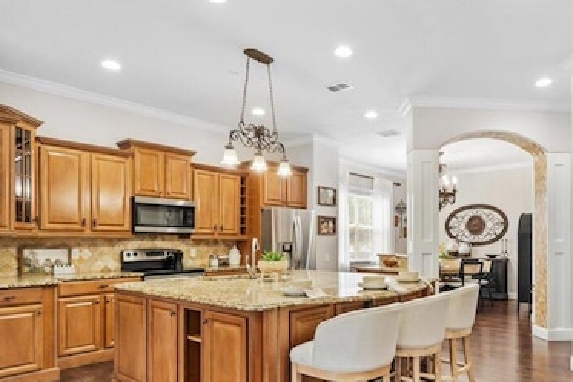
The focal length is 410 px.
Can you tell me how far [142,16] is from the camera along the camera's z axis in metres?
3.56

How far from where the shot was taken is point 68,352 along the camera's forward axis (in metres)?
4.29

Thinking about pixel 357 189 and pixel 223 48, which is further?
pixel 357 189

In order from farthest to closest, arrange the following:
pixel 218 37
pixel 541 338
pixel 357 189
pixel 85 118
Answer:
pixel 357 189, pixel 85 118, pixel 541 338, pixel 218 37

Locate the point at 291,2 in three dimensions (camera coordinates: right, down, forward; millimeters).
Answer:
(70, -1332, 3173)

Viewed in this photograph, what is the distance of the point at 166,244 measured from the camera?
580 centimetres

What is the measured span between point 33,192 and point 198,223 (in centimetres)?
184

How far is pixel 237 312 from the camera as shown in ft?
7.76

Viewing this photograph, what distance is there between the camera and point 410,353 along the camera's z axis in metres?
2.44

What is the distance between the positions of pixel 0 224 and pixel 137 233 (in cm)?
137

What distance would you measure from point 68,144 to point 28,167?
48 cm

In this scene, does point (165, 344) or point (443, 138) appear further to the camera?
point (443, 138)

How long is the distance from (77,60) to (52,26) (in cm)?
66

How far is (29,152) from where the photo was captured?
4583 mm

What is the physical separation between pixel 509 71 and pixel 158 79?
363cm

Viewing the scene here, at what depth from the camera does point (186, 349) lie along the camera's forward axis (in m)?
2.82

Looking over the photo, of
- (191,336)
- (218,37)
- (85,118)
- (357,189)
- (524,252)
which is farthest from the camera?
(357,189)

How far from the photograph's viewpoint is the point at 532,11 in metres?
3.01

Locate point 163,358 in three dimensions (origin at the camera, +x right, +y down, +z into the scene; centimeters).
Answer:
(-83, 117, 294)

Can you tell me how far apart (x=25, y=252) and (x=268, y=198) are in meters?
2.87

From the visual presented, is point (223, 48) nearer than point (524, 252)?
Yes

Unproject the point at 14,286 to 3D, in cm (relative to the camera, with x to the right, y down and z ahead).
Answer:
(-224, 84, 388)

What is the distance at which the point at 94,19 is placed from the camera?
12.0 feet
